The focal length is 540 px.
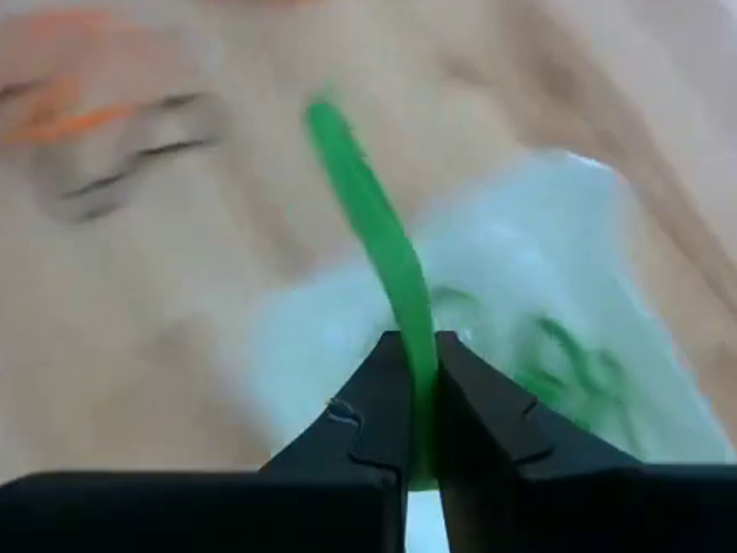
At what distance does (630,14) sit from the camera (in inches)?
10.67

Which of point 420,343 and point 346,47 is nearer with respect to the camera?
point 420,343

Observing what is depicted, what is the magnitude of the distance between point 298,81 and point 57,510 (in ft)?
0.844

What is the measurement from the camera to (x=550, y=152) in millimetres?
264

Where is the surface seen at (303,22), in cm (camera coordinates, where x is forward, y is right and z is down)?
(26.9, -3.2, -12.6)

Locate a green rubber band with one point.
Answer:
[370,206]

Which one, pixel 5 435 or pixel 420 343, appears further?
pixel 5 435

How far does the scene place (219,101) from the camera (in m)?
0.265

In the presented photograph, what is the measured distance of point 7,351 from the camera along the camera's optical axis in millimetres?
253

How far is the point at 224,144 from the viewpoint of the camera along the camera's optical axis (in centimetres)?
26.3

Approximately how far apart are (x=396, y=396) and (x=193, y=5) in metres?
0.261

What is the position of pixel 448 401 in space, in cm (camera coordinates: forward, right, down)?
(8.4, 1.2, 1.9)

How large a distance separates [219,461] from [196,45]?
200 millimetres

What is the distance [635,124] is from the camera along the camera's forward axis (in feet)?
0.873

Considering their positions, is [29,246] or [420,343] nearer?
[420,343]

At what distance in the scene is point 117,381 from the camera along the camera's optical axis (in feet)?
0.828

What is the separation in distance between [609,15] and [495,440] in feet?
0.910

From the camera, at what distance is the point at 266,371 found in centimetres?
25.3
